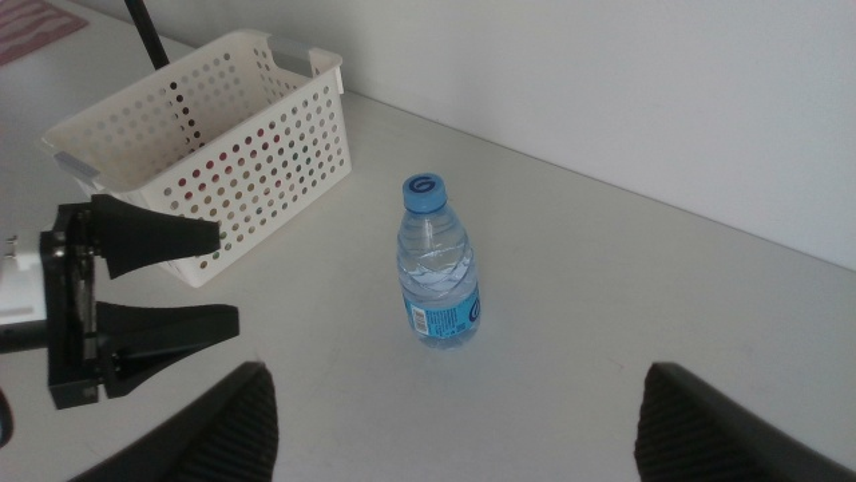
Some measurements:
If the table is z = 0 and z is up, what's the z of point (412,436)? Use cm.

0.0

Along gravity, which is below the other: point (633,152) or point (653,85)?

point (633,152)

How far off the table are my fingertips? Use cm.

31.8

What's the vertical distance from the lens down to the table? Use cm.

42.3

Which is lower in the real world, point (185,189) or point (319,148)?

point (319,148)

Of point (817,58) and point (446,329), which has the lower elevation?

point (446,329)

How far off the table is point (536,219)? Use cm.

0.0

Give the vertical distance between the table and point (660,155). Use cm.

5.4

